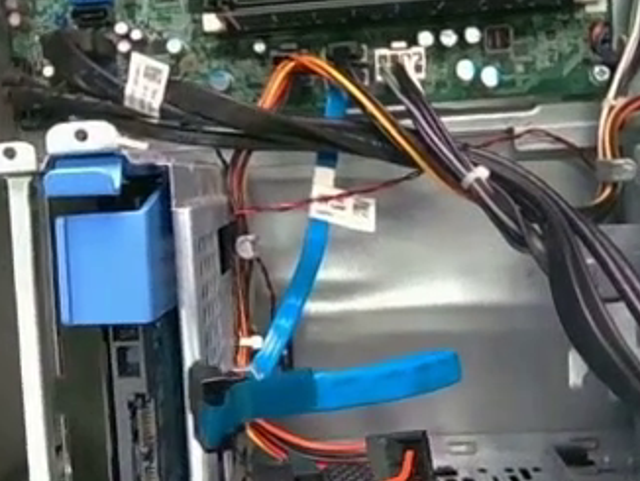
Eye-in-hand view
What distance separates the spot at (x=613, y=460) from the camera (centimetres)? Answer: around 33.0 cm
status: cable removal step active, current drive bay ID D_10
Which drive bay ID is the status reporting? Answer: D_10
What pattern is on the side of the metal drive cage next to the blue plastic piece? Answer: rows of small holes
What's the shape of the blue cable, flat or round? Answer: flat, like a ribbon
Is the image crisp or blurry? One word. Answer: blurry
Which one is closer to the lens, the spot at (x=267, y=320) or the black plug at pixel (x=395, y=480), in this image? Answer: the black plug at pixel (x=395, y=480)
